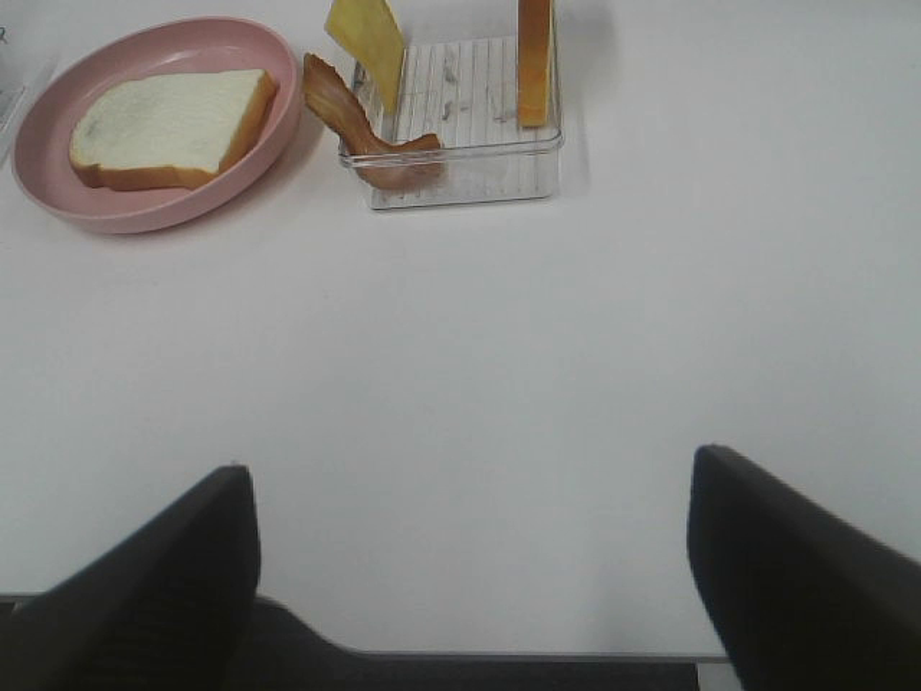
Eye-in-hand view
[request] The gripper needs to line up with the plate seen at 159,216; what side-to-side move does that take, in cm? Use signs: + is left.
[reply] +18.1
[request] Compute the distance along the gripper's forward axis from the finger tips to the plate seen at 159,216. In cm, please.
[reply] 34.8
